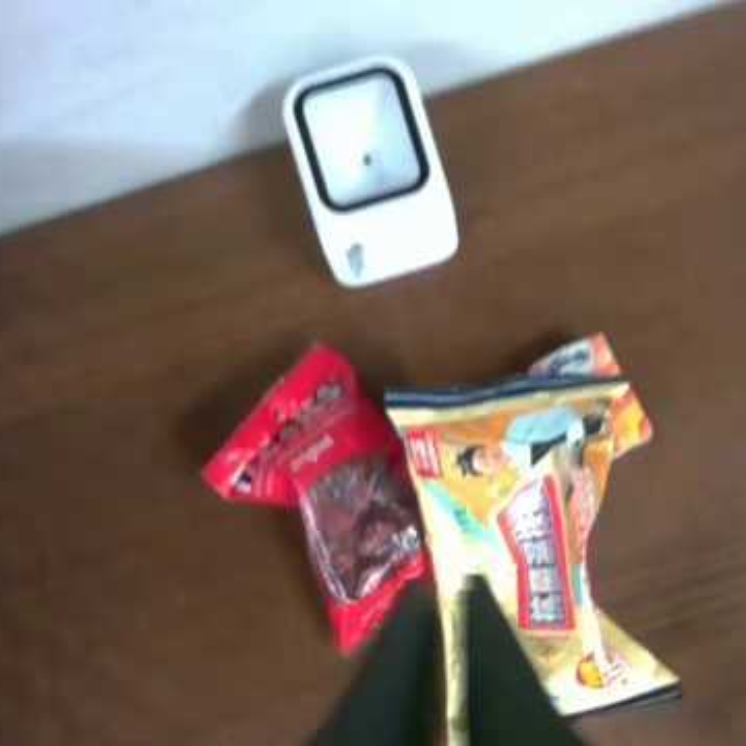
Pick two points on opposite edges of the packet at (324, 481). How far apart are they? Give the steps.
Physical size ~ 14.0 cm
Opposite edges: (261, 402), (405, 583)
Size in pixels = sqrt((405 - 261)**2 + (583 - 402)**2) = 231 px
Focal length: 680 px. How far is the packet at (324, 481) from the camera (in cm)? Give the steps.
Distance = focal length * physical size / size in pixels = 680 * 14.0 / 231 = 41.2 cm
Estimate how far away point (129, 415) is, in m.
0.47
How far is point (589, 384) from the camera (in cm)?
39.9
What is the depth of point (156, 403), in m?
0.47
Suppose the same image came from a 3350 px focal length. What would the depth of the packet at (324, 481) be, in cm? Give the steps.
Distance = focal length * physical size / size in pixels = 3350 * 14.0 / 231 = 203.0 cm
